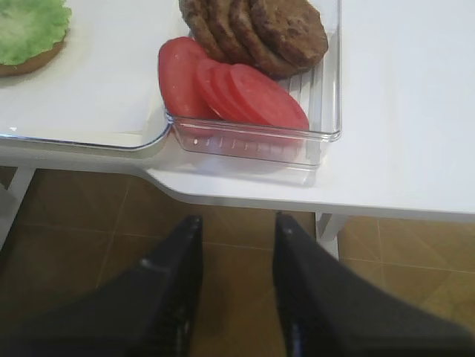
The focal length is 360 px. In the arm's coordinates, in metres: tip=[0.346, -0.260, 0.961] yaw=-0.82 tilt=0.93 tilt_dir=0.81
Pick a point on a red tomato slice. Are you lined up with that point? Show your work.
Red tomato slice: at (261, 97)
Going straight down, the gripper lands at: (252, 317)
Gap right in the image ≈ 0.011 m
Gap up in the image ≈ 0.160 m
Image right, in the arm's axes = (cos(yaw), sin(yaw)) = (cos(-0.82), sin(-0.82)) = (0.682, -0.731)
Image up, in the arm's axes = (-sin(yaw), cos(yaw)) = (0.731, 0.682)
Move = gap right * image right + gap up * image up = 0.011 * (0.682, -0.731) + 0.160 * (0.731, 0.682) = (0.124, 0.101) m
Goal = tip + move = (0.346, -0.260) + (0.124, 0.101) = (0.470, -0.159) m
Length of the move = sqrt(0.124^2 + 0.101^2) = 0.160 m
Lined up (within 0.02 m)? 0.160 >= 0.02, so no
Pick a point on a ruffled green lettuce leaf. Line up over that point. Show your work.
Ruffled green lettuce leaf: at (33, 25)
Going straight down, the gripper lands at: (252, 317)
Gap right in the image ≈ -0.216 m
Gap up in the image ≈ 0.271 m
Image right, in the arm's axes = (cos(yaw), sin(yaw)) = (cos(-0.82), sin(-0.82)) = (0.682, -0.731)
Image up, in the arm's axes = (-sin(yaw), cos(yaw)) = (0.731, 0.682)
Move = gap right * image right + gap up * image up = -0.216 * (0.682, -0.731) + 0.271 * (0.731, 0.682) = (0.051, 0.343) m
Goal = tip + move = (0.346, -0.260) + (0.051, 0.343) = (0.397, 0.083) m
Length of the move = sqrt(0.051^2 + 0.343^2) = 0.347 m
Lined up before moving (within 0.02 m)? 0.347 >= 0.02, so no
